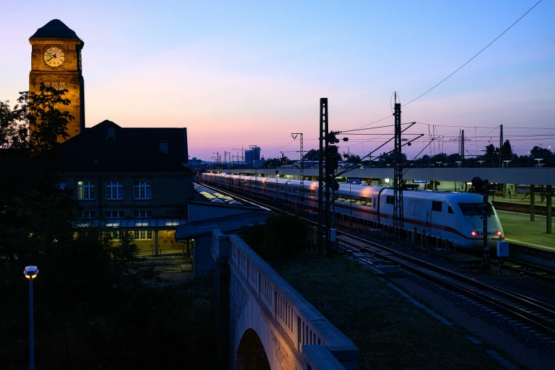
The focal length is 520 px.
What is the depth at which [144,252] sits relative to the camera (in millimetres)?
34438

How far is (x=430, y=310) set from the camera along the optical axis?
14641 millimetres

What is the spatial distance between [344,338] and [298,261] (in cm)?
1656

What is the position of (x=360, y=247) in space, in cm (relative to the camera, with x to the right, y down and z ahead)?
(458, 342, 2886)

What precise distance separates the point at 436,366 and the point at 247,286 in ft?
14.8

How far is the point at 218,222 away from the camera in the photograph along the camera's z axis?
105ft

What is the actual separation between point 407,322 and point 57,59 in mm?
63255

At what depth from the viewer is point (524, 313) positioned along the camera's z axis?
14.5 metres

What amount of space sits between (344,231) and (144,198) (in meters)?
14.6

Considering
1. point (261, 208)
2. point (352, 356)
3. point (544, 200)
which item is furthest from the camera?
point (544, 200)

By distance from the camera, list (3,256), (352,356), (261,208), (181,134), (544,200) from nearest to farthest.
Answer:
1. (352,356)
2. (3,256)
3. (261,208)
4. (181,134)
5. (544,200)

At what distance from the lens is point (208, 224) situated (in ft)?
105

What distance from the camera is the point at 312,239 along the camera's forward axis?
3008 cm

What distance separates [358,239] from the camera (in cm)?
3192

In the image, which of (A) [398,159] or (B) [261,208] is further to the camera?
(B) [261,208]

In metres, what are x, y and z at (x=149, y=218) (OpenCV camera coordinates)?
(-9.27, 2.45, 37.97)

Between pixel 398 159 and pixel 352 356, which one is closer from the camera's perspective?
pixel 352 356

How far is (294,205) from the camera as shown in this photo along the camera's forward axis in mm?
59312

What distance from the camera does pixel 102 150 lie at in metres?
39.0

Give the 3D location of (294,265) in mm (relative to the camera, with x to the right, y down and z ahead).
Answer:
(689, 3260, 21188)

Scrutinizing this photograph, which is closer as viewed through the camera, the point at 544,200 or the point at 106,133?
the point at 106,133

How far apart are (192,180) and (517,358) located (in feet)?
100.0

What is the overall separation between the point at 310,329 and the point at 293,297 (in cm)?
128
